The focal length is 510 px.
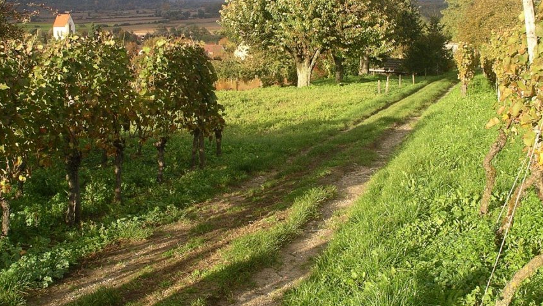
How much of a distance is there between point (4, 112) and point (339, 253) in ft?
15.2

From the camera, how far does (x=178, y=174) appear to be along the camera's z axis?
10.6 meters

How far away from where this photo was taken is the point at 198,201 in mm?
9333

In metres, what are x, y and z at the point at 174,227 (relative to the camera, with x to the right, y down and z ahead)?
(-1.55, 1.18, 8.07)

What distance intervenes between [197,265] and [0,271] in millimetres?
2389

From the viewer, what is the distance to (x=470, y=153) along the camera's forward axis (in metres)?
10.4

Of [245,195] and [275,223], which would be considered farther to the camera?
[245,195]

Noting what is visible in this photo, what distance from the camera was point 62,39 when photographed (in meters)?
8.62

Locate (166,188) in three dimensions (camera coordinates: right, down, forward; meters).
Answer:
(-2.01, 0.67, 9.67)

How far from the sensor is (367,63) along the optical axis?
1920 inches

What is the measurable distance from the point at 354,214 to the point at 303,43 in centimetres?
2373

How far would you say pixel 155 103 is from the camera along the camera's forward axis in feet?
31.6

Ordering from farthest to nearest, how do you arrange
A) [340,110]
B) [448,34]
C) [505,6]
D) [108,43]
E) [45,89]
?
1. [448,34]
2. [505,6]
3. [340,110]
4. [108,43]
5. [45,89]

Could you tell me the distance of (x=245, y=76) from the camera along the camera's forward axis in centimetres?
3954

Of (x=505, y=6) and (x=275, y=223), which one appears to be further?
(x=505, y=6)

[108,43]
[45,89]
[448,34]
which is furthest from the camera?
[448,34]

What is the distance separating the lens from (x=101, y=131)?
8.70m

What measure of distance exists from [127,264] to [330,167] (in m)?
5.90

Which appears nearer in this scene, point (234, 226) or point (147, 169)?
point (234, 226)

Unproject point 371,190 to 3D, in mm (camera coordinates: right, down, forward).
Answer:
(1717, 643, 8878)

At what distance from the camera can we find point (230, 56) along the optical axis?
43.0m

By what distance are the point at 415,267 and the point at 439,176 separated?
3555mm

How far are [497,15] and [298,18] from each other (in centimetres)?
1908
